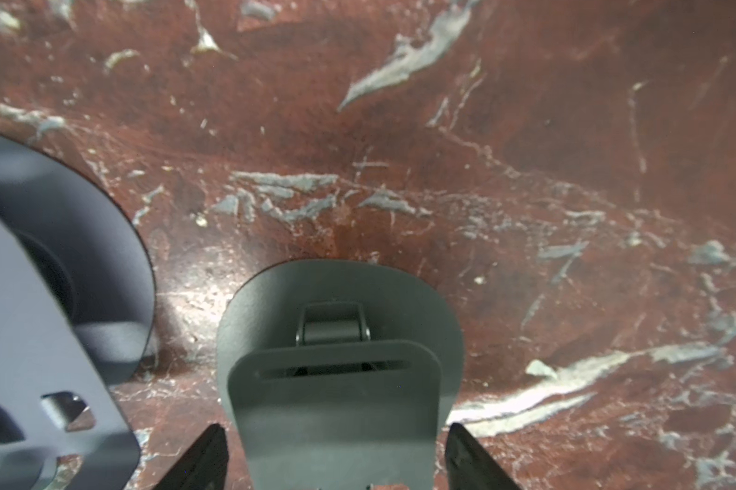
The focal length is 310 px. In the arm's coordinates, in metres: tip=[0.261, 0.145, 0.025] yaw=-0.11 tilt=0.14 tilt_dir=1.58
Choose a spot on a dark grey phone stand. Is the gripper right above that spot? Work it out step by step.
Dark grey phone stand: at (25, 281)
Spot straight below the gripper: (335, 396)
Error right in the image: about -0.078 m
Error up in the image: about 0.049 m
Image right, in the arm's axes = (cos(yaw), sin(yaw)) = (cos(-0.11), sin(-0.11)) = (0.994, -0.110)
Image up, in the arm's axes = (-sin(yaw), cos(yaw)) = (0.110, 0.994)
Move = error right * image right + error up * image up = -0.078 * (0.994, -0.110) + 0.049 * (0.110, 0.994) = (-0.072, 0.057) m
Goal = tip + move = (0.261, 0.145) + (-0.072, 0.057) = (0.189, 0.202) m
Distance to move = sqrt((-0.072)^2 + 0.057^2) = 0.092 m
Lined up (within 0.02 m)? 0.092 >= 0.02, so no
